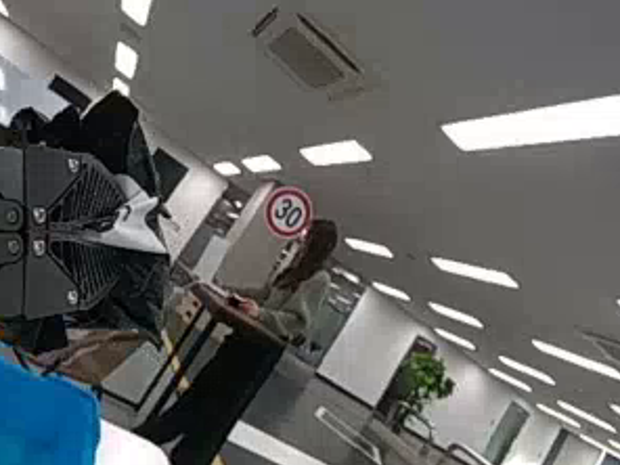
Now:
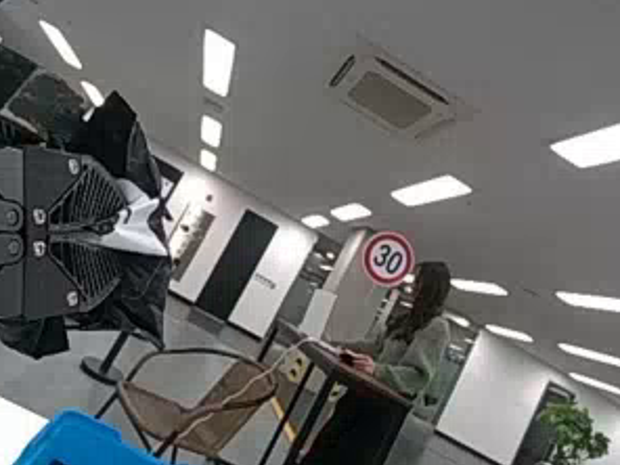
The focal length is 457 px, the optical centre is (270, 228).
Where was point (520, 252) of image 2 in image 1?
[407, 219]
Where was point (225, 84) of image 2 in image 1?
[144, 14]
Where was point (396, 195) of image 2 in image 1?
[305, 153]
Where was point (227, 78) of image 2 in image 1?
[146, 8]
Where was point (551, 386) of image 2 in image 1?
[419, 339]
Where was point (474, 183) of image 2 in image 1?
[375, 151]
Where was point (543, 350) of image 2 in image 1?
[416, 308]
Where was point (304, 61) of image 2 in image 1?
[229, 5]
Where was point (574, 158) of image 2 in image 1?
[460, 141]
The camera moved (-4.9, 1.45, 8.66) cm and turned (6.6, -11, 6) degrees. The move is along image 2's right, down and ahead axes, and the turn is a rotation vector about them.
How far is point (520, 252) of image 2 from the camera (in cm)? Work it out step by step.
In image 1: (407, 219)
Lens distortion: small
Without the rotation = (407, 219) rotated by (-6.6, 11, -6) degrees = (511, 253)
Parallax in x = 511 - 520 = -9 px, too small to triangulate
Depth ≈ 442.0 cm
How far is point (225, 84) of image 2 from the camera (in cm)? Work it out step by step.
In image 1: (144, 14)
Lens distortion: small
Without the rotation = (144, 14) rotated by (-6.6, 11, -6) degrees = (221, 90)
Parallax in y = 90 - 84 = 6 px, too small to triangulate
Depth ≈ 430.5 cm
